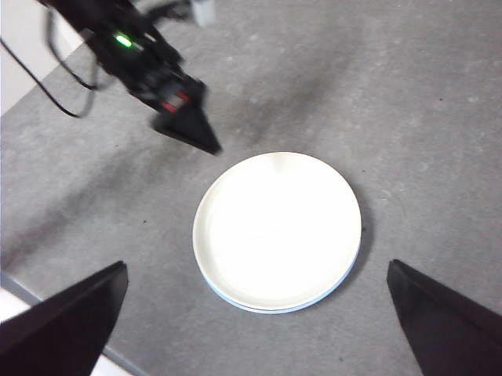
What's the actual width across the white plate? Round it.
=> 20 cm
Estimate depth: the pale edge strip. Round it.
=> 79 cm
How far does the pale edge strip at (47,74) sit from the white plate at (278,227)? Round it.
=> 68 cm
